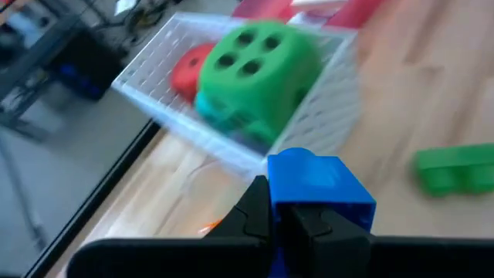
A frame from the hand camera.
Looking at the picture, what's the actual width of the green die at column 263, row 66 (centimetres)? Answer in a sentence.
The true width of the green die at column 263, row 66 is 8.5 centimeters.
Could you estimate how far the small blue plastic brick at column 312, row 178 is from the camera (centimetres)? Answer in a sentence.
In camera coordinates, the small blue plastic brick at column 312, row 178 has a depth of 8.9 centimeters.
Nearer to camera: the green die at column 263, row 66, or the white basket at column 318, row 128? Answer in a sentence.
Of the green die at column 263, row 66 and the white basket at column 318, row 128, the shallower in depth is the green die.
